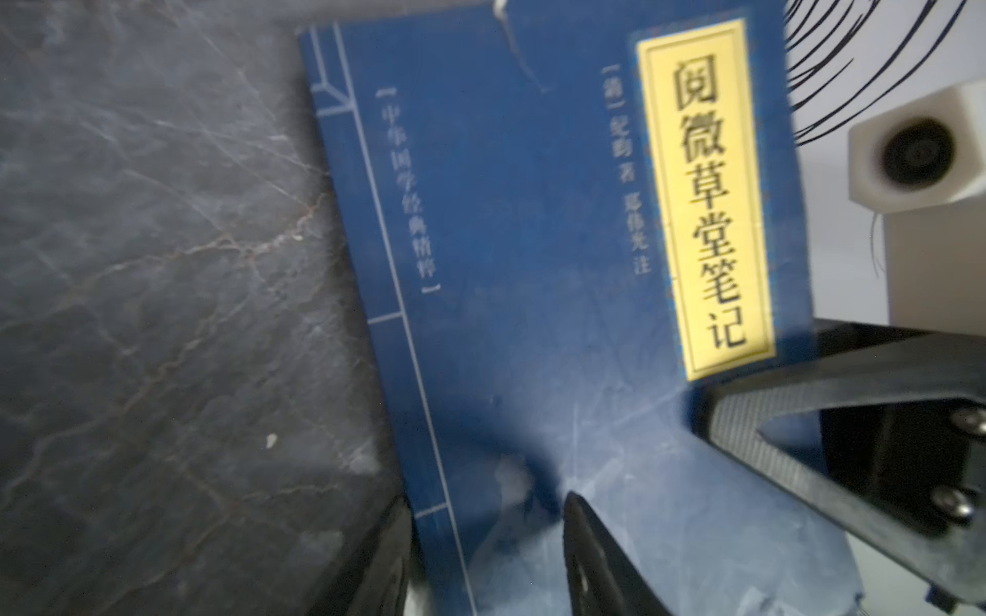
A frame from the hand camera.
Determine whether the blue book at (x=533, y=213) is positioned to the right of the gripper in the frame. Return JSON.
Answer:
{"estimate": true}
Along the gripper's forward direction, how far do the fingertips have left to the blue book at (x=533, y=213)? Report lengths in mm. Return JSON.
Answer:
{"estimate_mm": 31}
